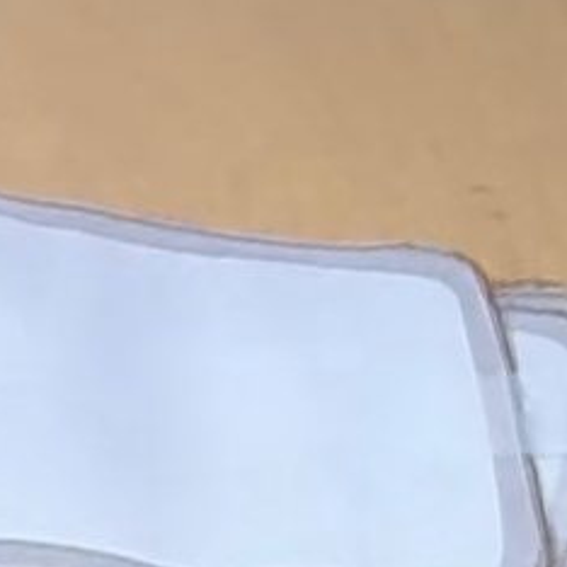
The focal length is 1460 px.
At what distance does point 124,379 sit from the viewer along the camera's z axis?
37.2cm

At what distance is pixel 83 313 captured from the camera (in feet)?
1.27

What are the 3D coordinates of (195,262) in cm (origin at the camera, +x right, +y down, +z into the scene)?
(-2.5, -0.6, 41.8)

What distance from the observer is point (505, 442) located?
0.38 m

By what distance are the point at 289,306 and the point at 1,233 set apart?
8.0 centimetres

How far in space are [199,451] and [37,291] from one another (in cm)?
6.5

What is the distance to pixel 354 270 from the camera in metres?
0.43

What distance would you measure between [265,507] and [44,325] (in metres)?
0.08

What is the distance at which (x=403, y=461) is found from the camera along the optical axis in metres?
0.37

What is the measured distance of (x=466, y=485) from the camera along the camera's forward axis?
367 mm

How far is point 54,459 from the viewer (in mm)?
346

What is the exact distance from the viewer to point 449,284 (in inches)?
16.82

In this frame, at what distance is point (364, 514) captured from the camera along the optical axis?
0.35 metres

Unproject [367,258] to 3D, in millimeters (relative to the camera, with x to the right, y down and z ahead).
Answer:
(25, -8, 435)

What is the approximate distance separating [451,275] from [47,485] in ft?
0.48

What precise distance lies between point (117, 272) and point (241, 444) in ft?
0.23

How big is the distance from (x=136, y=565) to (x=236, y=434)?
0.151 ft

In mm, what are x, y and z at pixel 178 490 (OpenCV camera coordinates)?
(-25, 49, 347)
